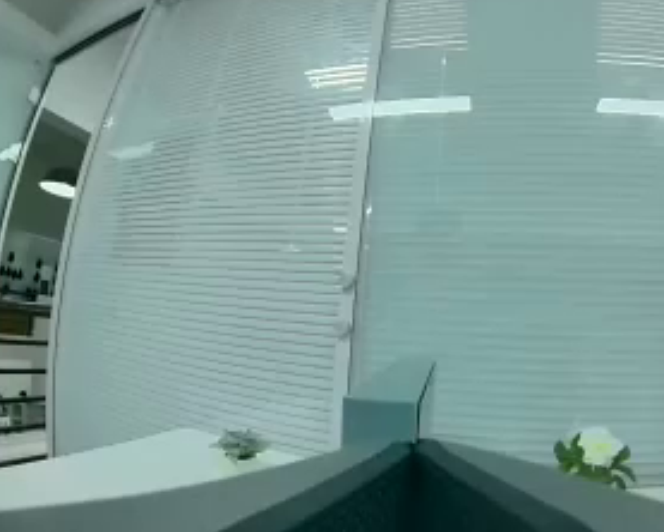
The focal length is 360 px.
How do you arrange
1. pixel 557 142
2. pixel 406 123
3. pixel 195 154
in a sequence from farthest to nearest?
1. pixel 195 154
2. pixel 406 123
3. pixel 557 142

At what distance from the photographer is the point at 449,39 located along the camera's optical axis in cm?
77.2

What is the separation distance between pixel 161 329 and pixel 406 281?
67.8cm

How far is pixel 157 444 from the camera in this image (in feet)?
2.332

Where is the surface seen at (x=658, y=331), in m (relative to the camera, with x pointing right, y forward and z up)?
(0.584, 0.486, -0.126)

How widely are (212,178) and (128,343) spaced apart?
0.531 metres

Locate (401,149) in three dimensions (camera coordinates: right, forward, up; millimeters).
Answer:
(148, 766, 258)

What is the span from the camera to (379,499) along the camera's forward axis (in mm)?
84

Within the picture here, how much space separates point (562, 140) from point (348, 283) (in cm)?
54.0

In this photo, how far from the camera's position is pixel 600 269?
55.3 cm

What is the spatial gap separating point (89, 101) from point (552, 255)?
2134 mm

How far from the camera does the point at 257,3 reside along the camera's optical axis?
1.117m

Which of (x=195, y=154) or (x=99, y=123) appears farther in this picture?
(x=99, y=123)

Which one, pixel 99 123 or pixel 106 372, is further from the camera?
pixel 99 123

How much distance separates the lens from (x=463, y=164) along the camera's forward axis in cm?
70.1

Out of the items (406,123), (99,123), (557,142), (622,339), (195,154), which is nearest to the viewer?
(622,339)

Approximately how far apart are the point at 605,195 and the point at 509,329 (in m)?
0.332

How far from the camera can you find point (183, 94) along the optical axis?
1147mm

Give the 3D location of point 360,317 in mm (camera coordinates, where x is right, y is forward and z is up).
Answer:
(57, 736, -106)

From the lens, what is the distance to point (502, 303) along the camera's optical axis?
2.041 feet

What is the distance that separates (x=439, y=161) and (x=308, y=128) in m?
0.358

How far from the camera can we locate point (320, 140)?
2.850 ft
